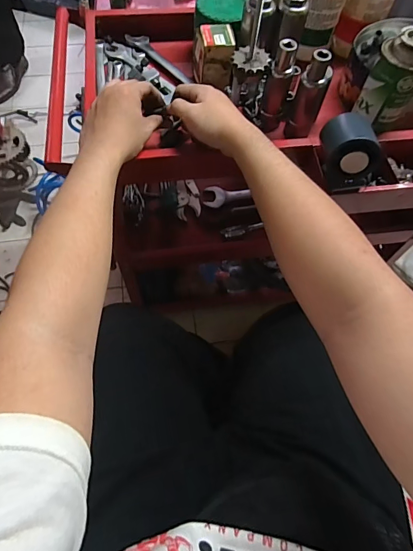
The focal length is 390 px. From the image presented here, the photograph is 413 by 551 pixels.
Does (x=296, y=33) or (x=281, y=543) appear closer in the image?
(x=281, y=543)

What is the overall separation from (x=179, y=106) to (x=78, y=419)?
0.386 meters

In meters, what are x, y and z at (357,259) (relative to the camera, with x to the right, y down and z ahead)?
(0.127, -0.016, 0.333)

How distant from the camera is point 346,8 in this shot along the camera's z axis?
2.037ft

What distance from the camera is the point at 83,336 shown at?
1.020ft

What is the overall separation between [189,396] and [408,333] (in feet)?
1.376

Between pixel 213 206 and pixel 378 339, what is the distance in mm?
635

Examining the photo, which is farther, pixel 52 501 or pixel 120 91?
pixel 120 91

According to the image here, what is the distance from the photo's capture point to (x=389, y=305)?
12.19 inches

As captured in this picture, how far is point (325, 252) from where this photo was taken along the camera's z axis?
347mm

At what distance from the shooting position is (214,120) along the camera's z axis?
465mm

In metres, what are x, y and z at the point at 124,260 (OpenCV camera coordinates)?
(-0.177, -0.037, 0.837)

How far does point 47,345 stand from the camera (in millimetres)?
274

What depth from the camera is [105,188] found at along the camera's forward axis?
1.319 feet

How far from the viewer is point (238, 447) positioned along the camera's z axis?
1.826 ft

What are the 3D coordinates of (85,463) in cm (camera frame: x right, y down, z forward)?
(-7.6, 11.5, 26.1)

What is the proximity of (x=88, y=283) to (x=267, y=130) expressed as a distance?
17.06 inches

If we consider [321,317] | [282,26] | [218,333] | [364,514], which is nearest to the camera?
[321,317]

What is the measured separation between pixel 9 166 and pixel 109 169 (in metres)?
1.003

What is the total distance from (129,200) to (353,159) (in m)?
0.538

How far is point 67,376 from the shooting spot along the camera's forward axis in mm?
276

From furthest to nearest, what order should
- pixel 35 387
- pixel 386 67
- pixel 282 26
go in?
1. pixel 282 26
2. pixel 386 67
3. pixel 35 387

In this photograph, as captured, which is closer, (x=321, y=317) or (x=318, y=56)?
(x=321, y=317)
